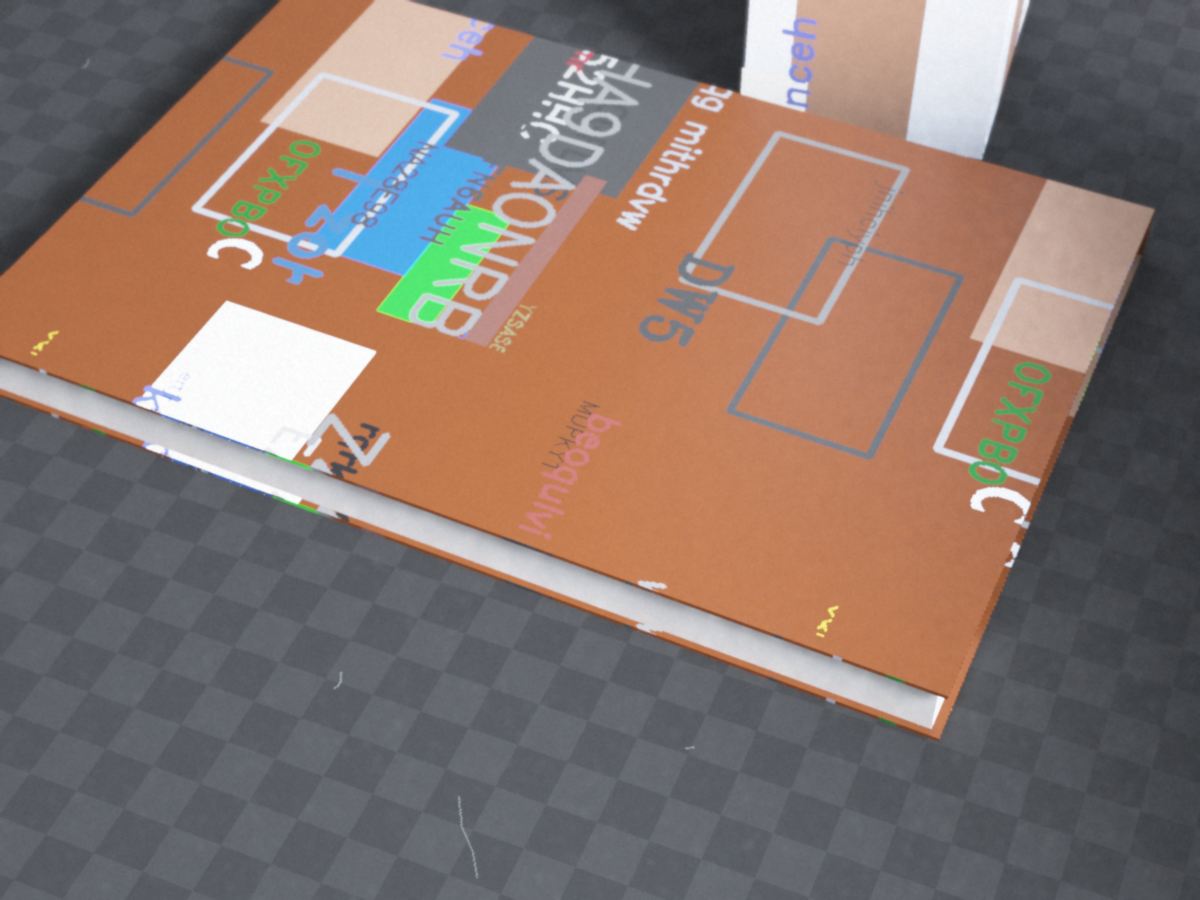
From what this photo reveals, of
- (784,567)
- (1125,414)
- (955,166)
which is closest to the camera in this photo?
(784,567)

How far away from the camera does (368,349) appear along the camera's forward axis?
0.423 metres

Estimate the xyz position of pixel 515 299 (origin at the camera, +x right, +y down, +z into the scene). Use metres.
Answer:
(-0.018, -0.033, 0.434)

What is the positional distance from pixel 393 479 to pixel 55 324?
0.088 m

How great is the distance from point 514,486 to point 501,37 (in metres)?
0.154

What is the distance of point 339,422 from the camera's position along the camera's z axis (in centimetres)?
40.8

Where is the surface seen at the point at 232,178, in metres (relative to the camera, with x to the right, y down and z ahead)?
(-0.085, -0.063, 0.462)

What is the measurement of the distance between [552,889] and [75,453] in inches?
5.77

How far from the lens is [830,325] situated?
429 mm

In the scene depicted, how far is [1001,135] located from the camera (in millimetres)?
499

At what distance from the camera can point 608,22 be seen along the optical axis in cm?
53.1

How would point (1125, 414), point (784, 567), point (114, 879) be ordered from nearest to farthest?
point (114, 879) → point (784, 567) → point (1125, 414)

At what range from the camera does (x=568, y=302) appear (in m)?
0.434

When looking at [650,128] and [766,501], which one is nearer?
[766,501]

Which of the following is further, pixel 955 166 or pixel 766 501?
pixel 955 166

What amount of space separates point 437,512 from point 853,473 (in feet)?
0.274

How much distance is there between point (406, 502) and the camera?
394mm

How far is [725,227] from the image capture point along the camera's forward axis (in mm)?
452

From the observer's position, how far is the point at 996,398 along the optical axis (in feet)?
1.359

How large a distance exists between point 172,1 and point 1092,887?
339mm

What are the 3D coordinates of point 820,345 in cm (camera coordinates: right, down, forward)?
(4.7, -2.2, 42.5)

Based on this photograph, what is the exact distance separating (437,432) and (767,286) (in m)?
0.083

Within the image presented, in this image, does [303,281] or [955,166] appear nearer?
[303,281]
